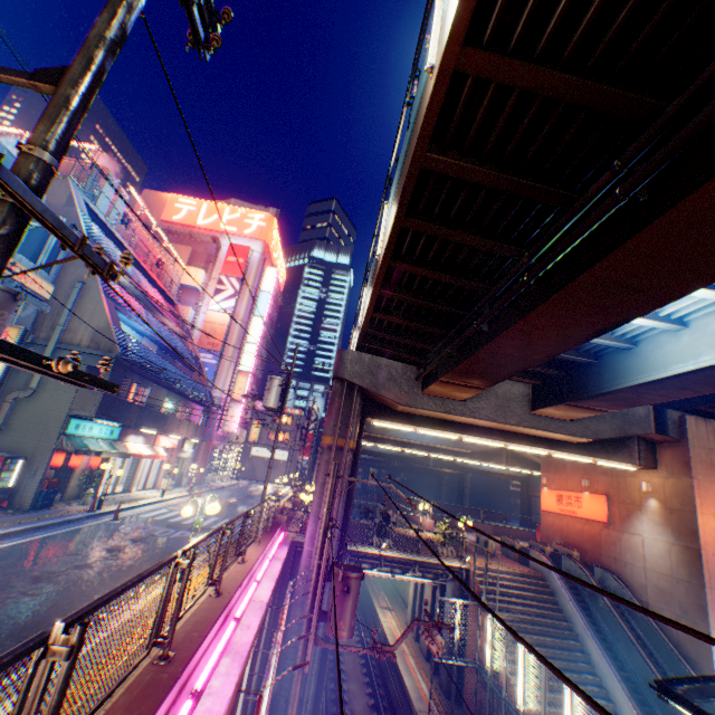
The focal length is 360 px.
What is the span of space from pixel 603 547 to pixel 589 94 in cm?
2448

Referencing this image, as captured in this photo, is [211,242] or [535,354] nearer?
[535,354]

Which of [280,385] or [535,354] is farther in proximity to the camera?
[280,385]

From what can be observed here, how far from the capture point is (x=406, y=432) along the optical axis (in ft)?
99.8

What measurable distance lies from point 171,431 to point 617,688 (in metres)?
26.8

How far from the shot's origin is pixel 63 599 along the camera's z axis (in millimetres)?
8477

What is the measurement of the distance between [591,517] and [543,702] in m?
13.5

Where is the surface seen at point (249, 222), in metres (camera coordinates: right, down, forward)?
(-13.47, -16.82, 44.66)

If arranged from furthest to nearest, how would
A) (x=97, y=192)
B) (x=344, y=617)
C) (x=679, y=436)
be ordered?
1. (x=97, y=192)
2. (x=679, y=436)
3. (x=344, y=617)

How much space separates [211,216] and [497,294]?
44.1m

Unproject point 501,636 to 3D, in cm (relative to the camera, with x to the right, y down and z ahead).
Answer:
(623, 1209, 1551)

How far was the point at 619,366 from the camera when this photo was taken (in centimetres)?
1231

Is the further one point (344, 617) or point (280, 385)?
point (280, 385)

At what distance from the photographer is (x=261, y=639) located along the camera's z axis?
1246 cm

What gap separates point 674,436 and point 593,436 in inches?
168

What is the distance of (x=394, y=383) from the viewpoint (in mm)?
17031

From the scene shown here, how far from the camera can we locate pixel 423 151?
639cm

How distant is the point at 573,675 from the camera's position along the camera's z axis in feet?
47.4

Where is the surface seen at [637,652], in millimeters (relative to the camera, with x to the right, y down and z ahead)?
(11926, 12592, 15234)

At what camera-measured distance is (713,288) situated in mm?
8555

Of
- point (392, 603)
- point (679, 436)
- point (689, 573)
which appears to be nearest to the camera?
point (689, 573)

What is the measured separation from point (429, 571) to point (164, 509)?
15817mm

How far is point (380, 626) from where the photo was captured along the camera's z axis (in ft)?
85.2
